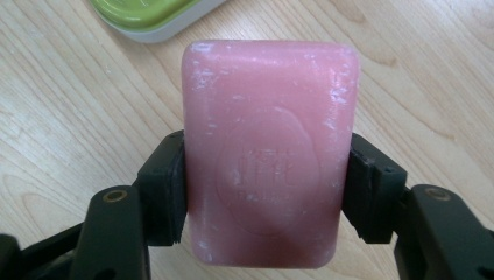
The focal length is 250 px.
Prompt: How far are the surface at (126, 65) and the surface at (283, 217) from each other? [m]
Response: ~0.128m

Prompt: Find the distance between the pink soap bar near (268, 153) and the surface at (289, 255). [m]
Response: ~0.035m

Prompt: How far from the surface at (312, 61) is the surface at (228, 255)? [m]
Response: ~0.064m

